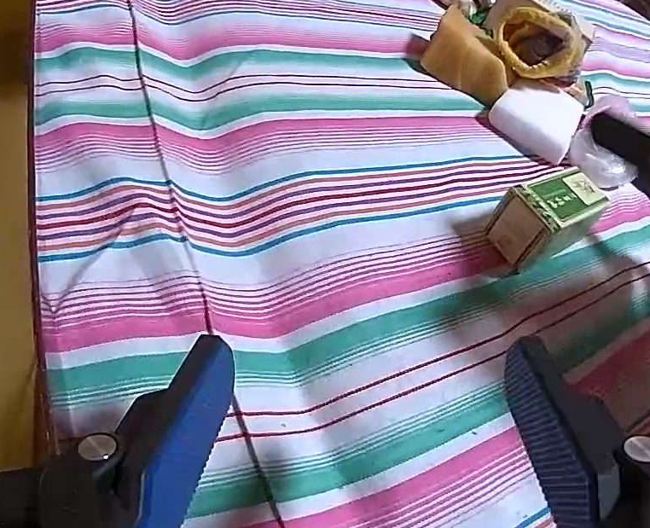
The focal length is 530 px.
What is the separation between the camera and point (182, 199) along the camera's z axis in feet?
0.71

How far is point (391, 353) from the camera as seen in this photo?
204mm

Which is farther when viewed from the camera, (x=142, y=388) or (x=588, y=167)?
(x=588, y=167)

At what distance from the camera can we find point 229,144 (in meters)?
0.25

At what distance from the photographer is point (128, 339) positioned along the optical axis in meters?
0.17

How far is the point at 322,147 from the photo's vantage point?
261 mm

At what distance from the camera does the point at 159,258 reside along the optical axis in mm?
194

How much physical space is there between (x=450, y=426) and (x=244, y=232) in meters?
0.12

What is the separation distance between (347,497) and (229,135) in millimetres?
177

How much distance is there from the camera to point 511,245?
9.72 inches

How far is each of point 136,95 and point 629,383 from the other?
0.29 metres

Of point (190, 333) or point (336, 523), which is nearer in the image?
point (336, 523)

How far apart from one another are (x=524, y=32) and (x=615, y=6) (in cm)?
56.4

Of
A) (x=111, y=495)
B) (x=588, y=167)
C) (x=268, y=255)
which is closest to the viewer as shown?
(x=111, y=495)

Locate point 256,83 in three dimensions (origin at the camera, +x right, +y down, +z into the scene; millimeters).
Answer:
(-39, -99, 277)

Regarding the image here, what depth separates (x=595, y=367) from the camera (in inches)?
9.01

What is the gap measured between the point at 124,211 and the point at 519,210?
177 millimetres

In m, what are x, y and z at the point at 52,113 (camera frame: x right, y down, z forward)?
(-0.132, -0.068, 0.219)

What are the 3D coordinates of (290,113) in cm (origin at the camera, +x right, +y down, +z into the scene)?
(-1.9, -7.9, 26.9)

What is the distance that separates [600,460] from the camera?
7.2 cm

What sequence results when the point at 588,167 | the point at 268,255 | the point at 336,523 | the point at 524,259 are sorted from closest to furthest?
the point at 336,523, the point at 268,255, the point at 524,259, the point at 588,167

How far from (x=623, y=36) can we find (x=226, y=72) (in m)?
0.61

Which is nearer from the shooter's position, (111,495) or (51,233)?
(111,495)
